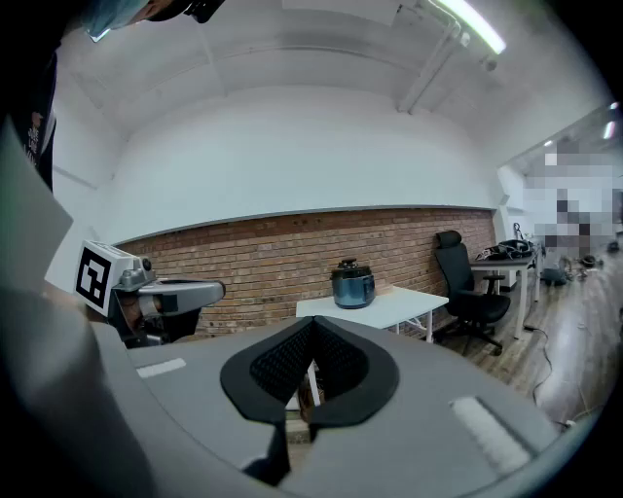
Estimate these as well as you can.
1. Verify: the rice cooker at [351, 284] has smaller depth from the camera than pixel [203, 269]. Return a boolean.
true
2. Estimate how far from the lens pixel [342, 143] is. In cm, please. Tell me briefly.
The camera sees pixel [342, 143] at a depth of 115.2 cm.
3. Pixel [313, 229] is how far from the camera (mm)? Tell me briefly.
The z-distance from the camera to pixel [313, 229] is 1185 mm.
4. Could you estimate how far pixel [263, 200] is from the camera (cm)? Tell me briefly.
The camera sees pixel [263, 200] at a depth of 102.8 cm.
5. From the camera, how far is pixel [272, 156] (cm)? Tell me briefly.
The camera sees pixel [272, 156] at a depth of 107.1 cm.
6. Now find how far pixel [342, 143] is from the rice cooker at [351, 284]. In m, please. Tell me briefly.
From the rice cooker at [351, 284] to pixel [342, 143] it is 1.194 m.
